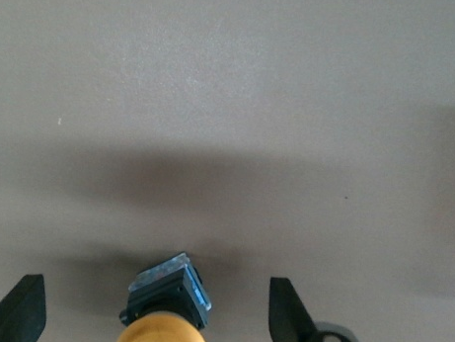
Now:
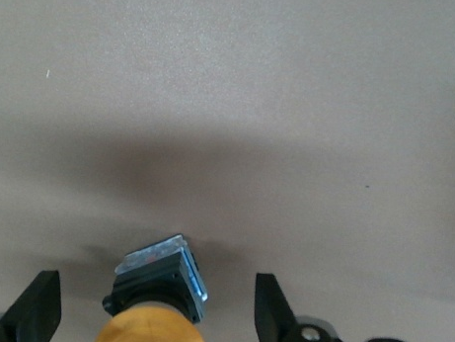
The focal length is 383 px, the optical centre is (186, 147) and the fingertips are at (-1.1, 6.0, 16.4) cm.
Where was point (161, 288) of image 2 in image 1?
[168, 299]
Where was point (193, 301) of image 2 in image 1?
[198, 311]
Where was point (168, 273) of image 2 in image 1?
[174, 286]
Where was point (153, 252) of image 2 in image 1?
[161, 270]
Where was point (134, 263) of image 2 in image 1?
[145, 280]
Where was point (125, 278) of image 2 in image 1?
[138, 294]
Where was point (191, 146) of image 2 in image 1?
[189, 169]
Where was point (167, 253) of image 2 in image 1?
[172, 270]
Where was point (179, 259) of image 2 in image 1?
[183, 274]
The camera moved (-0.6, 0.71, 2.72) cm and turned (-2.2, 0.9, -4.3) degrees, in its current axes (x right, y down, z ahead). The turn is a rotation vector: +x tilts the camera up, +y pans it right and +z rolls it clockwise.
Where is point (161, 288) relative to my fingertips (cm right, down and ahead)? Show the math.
Same point in image 1: (168, 299)
Lens distortion: small
Without the rotation = (168, 299) rotated by (2.2, -0.9, 4.3) degrees = (152, 280)
Shift in x = 152 - 161 = -9 px, too small to triangulate
Depth: about 15.3 cm
Right of the camera = (x - centre x) * depth / focal length = (161 - 186) * 15.3 / 383 = -1.0 cm
Down from the camera = (y - centre y) * depth / focal length = (288 - 147) * 15.3 / 383 = 5.6 cm
Offset = (right, down, depth) - fingertips = (-1.0, 5.6, 15.3) - (-1.1, 6.0, 16.4) = (0.1, -0.4, -1.1) cm
Between the fingers? yes
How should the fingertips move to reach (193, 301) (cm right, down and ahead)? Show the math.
Same point in image 1: (198, 311)
Lens distortion: small
Without the rotation = (198, 311) rotated by (2.2, -0.9, 4.3) degrees = (180, 294)
Shift in x = 180 - 193 = -13 px
Pixels from centre = 180 - 186 = -6 px
Depth = (focal length * move right - pixels from centre * move ahead) / shift = (383 * (-0.6) - (-6) * 2.72) / (-13) = (-229.8 - (-16.32)) / (-13) = -213.48 / (-13) = 16.4 cm
Right of the camera = (x - centre x) * depth / focal length = (193 - 186) * 16.4 / 383 = 0.3 cm
Down from the camera = (y - centre y) * depth / focal length = (301 - 147) * 16.4 / 383 = 6.6 cm
Offset = (right, down, depth) - fingertips = (0.3, 6.6, 16.4) - (-1.1, 6.0, 16.4) = (1.4, 0.6, 0.0) cm
Between the fingers? yes
